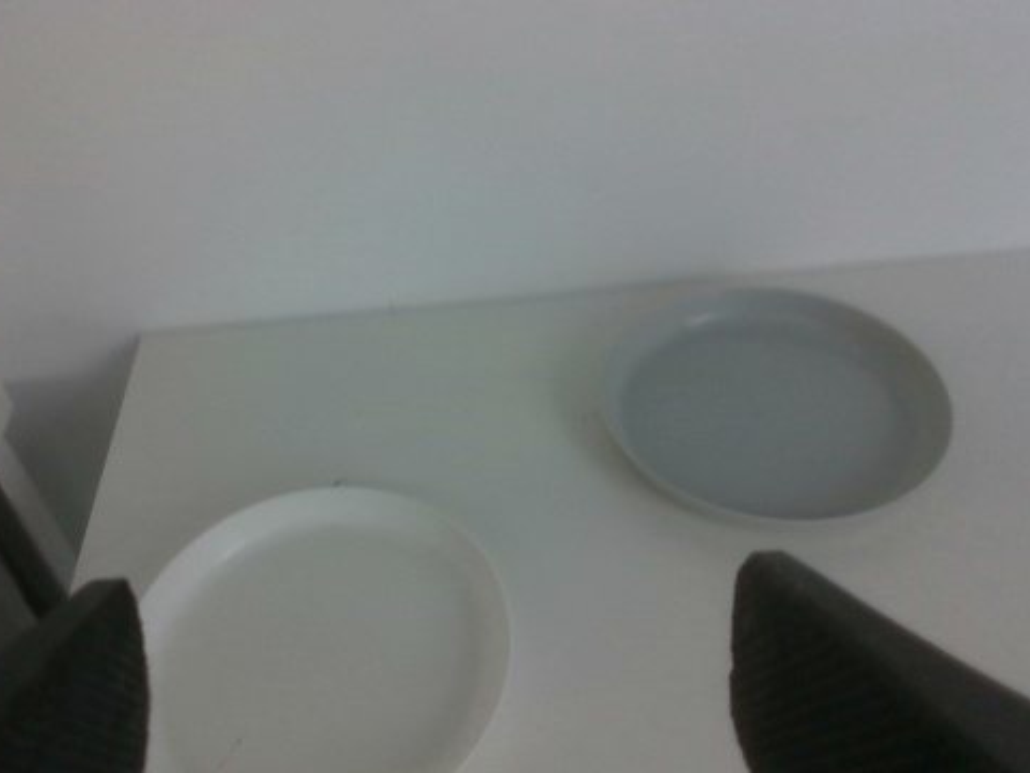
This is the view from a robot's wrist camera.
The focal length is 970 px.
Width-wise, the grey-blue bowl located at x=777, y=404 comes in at 189 mm.
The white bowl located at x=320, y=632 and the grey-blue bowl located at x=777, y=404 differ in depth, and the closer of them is the white bowl.
